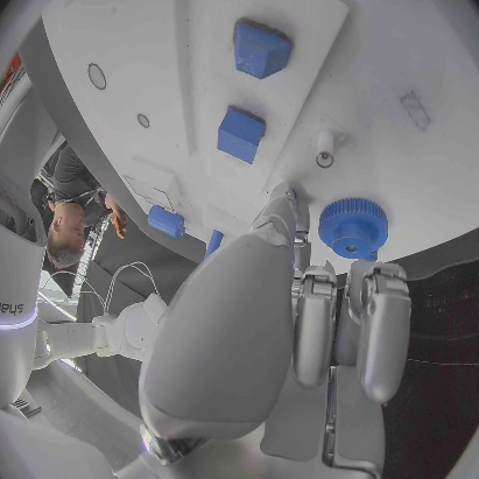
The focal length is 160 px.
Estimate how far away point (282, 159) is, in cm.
10.4
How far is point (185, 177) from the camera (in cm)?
16.2
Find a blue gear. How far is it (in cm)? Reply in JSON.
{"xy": [352, 229], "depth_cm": 10.6}
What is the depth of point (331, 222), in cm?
11.9
